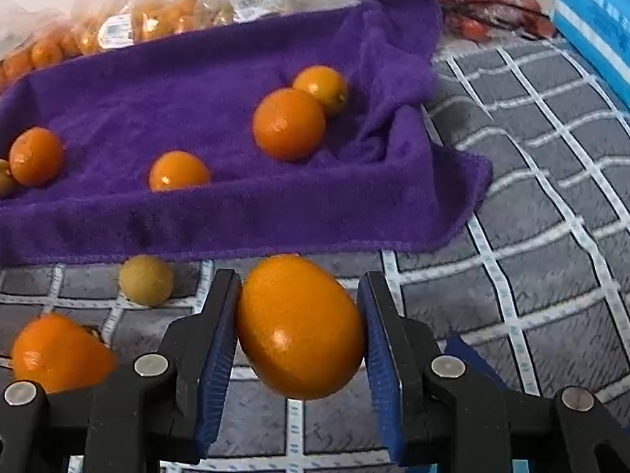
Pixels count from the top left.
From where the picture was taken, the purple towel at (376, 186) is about 7.1 in away.
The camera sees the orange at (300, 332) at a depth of 3.8 in.
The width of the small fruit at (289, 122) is 1.6 in.
